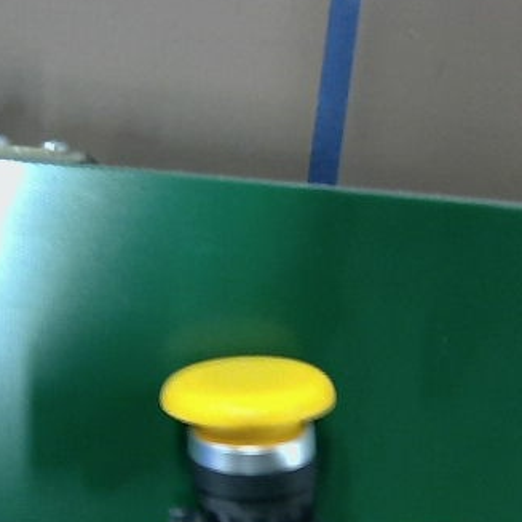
Estimate the actual length of the yellow button seen at (241, 401). Answer in centimeters. 4.3
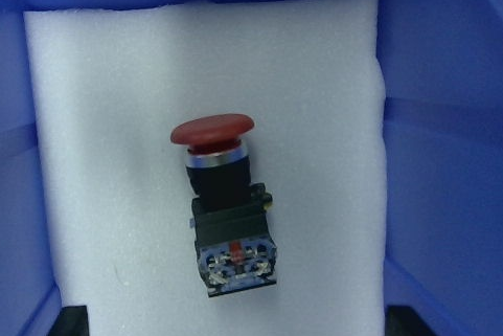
Estimate the actual length of the red button seen at (208, 134). Answer in centimeters. 3.6
